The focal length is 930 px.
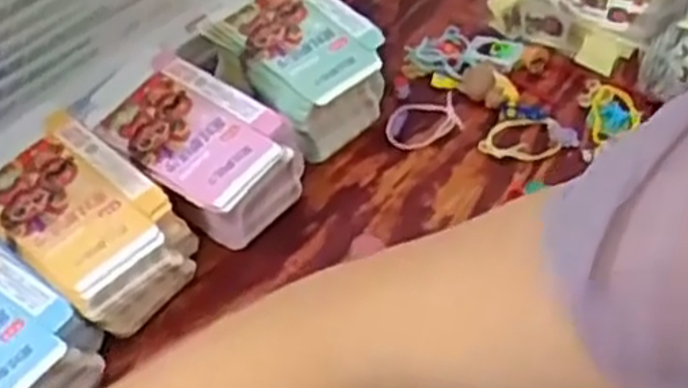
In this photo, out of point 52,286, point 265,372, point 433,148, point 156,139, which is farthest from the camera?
point 433,148

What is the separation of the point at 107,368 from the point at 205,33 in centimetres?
26.1

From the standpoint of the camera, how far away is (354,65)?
0.671 meters

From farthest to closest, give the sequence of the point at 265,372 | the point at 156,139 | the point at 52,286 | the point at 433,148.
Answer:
the point at 433,148, the point at 156,139, the point at 52,286, the point at 265,372

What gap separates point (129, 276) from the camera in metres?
0.562

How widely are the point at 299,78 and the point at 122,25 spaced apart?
0.156m

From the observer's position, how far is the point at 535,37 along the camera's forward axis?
74.7cm

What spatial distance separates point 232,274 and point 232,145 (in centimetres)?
8.7

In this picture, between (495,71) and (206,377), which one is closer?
(206,377)

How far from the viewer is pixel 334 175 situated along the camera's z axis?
692 millimetres

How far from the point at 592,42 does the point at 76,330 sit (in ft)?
1.393

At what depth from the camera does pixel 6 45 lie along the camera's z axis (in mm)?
645

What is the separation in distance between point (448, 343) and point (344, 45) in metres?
0.433

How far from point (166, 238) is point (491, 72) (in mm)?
290

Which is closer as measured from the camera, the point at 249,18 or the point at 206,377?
the point at 206,377

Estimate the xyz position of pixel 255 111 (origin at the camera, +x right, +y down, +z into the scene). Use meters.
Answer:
(-0.060, -0.056, 0.637)

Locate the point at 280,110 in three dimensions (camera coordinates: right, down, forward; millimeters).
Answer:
(-45, -59, 656)

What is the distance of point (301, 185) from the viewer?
676 mm

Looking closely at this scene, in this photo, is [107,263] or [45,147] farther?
[45,147]

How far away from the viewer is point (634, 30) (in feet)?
2.464

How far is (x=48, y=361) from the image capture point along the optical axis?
1.736 ft

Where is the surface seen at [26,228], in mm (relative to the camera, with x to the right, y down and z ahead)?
(-196, 21, 588)

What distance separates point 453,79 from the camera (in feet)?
2.367
